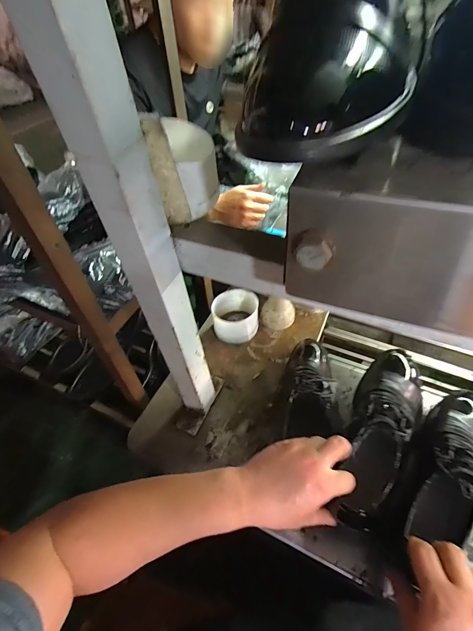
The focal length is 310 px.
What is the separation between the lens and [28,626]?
0.24 m

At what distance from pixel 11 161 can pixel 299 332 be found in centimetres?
51.5

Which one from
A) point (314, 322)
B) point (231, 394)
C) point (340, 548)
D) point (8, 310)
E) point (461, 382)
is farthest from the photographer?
point (461, 382)

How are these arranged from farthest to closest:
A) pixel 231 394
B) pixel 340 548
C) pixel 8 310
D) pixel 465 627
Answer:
pixel 8 310
pixel 231 394
pixel 340 548
pixel 465 627

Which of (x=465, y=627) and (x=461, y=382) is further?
(x=461, y=382)

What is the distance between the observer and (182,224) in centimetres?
28.7

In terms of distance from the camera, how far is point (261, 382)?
0.56m

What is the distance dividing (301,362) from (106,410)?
59.8 centimetres

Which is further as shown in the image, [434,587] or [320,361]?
[320,361]

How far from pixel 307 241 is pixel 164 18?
390 mm

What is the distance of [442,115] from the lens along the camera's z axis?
174 millimetres

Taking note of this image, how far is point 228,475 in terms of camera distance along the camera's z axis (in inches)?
13.46

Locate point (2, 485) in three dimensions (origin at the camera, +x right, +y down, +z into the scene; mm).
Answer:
(-984, 716, 1304)

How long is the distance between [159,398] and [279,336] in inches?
10.08

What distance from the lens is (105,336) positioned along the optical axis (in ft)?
1.46

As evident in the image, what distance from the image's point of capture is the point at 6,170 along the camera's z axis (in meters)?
0.26

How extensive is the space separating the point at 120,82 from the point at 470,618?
18.62 inches

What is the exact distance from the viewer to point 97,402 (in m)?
0.83

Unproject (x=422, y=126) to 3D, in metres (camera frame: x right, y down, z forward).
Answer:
(0.109, -0.111, 0.181)

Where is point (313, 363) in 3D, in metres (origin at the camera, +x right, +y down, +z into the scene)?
(0.137, 0.086, 0.550)

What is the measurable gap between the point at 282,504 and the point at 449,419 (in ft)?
0.95

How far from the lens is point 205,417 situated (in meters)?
0.52

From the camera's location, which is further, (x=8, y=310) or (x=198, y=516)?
(x=8, y=310)
